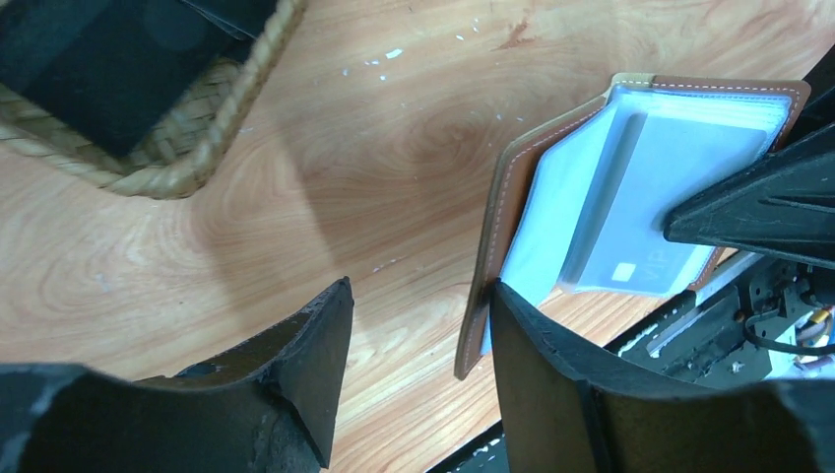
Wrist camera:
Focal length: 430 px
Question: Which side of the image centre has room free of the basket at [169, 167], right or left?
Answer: right

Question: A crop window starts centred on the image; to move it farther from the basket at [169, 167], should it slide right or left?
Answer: right

